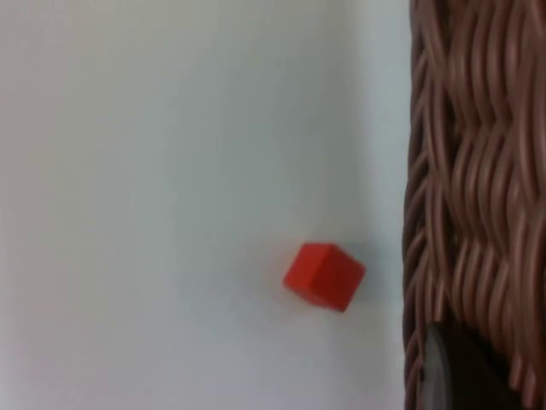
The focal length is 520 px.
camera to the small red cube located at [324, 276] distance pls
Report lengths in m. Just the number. 0.304
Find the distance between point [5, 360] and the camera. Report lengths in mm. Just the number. 249
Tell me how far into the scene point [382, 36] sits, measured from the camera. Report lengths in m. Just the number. 0.369
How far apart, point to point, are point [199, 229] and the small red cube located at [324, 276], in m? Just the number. 0.077
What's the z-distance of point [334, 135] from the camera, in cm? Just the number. 34.6
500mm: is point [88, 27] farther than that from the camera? No.
